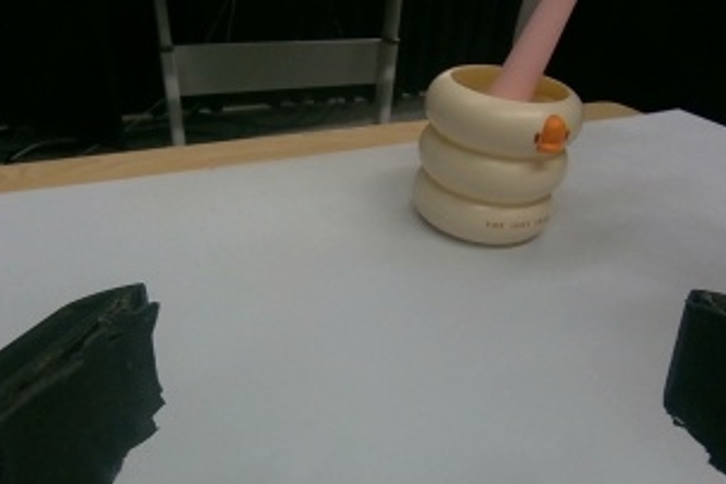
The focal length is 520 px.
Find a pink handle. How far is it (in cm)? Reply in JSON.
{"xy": [535, 46], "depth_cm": 33.0}
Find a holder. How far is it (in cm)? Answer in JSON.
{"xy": [494, 154], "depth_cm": 32.2}
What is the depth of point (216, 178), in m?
0.41
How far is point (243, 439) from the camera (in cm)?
22.4
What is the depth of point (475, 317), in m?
0.30
